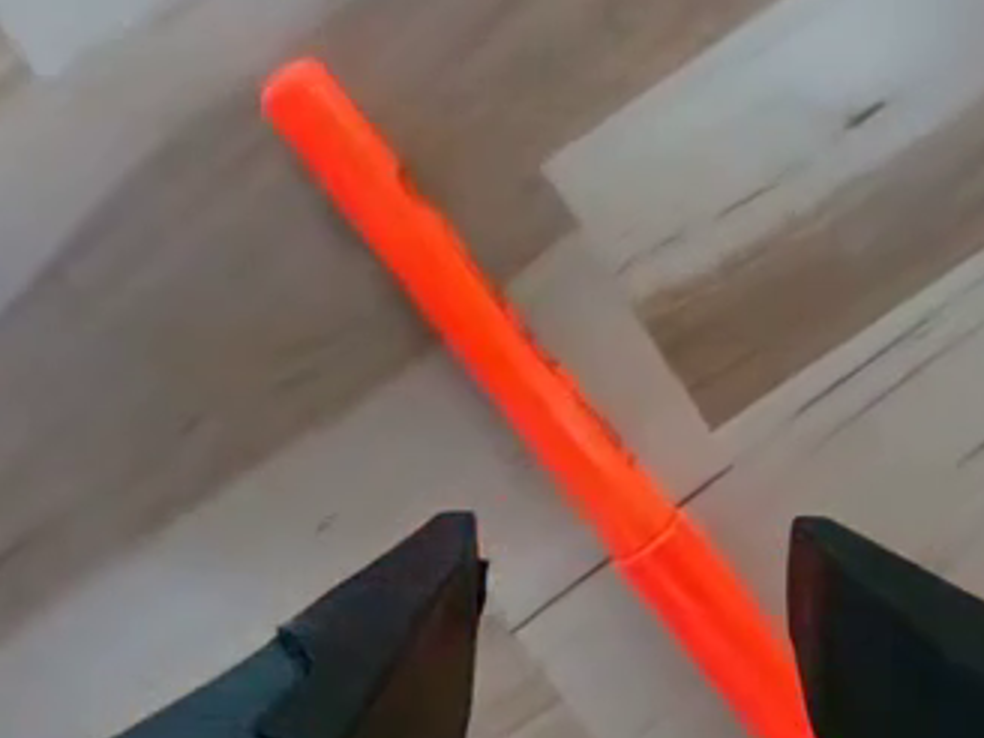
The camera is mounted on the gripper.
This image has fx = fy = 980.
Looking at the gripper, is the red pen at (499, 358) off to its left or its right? left
